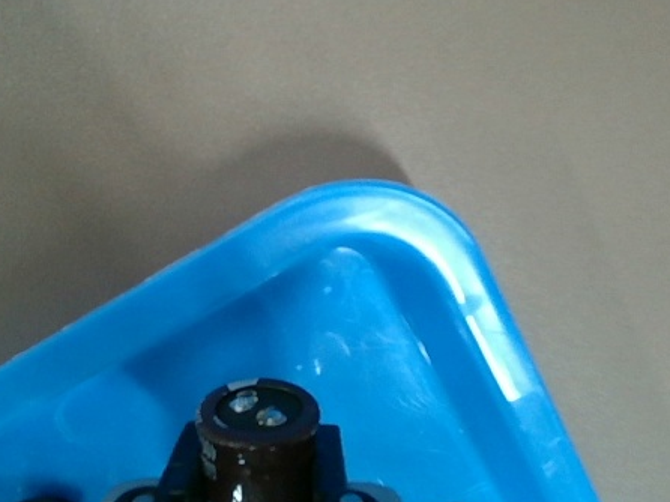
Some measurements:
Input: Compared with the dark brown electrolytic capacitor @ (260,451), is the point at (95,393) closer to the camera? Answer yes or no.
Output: No.
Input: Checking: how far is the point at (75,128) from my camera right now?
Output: 15.3 centimetres.
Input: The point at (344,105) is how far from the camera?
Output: 16.3 centimetres.
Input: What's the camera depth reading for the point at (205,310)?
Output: 13.9 centimetres.
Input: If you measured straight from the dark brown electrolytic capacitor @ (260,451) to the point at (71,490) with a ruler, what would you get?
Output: 9.6 centimetres.
